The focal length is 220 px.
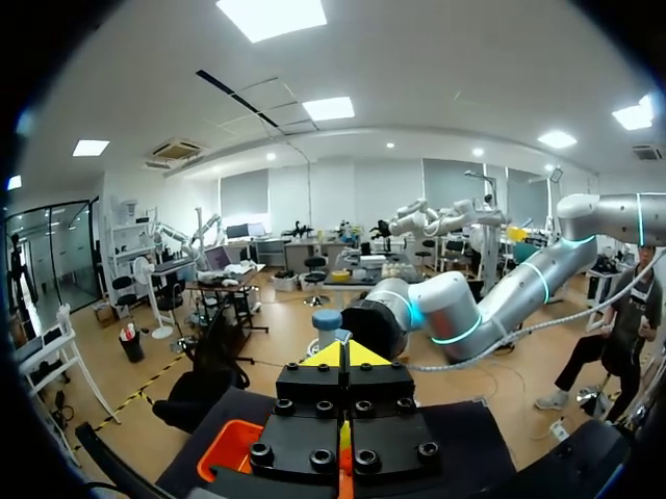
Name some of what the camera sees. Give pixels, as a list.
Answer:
- blue plunger cap (327, 318)

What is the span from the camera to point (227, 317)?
90.47 inches

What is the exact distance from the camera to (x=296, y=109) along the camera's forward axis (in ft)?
7.534

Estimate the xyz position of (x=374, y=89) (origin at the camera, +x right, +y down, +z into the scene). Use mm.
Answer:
(342, -1867, 1873)

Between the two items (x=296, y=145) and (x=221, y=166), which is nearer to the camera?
(x=296, y=145)

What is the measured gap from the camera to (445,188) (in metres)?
4.460

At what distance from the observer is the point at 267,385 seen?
1.425 metres

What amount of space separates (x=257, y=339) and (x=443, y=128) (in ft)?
12.767

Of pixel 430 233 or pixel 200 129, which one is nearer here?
pixel 430 233

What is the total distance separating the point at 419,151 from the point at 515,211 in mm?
3025

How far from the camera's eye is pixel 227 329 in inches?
82.81

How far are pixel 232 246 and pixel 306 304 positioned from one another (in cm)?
300.9

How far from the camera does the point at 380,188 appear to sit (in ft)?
15.298

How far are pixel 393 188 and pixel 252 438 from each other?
193.23 inches

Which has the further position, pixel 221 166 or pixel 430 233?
pixel 221 166

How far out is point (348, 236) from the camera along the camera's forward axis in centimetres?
376.7

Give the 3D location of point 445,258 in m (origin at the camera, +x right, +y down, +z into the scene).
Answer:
(1.585, -0.027, 3.144)

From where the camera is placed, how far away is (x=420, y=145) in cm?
350.0
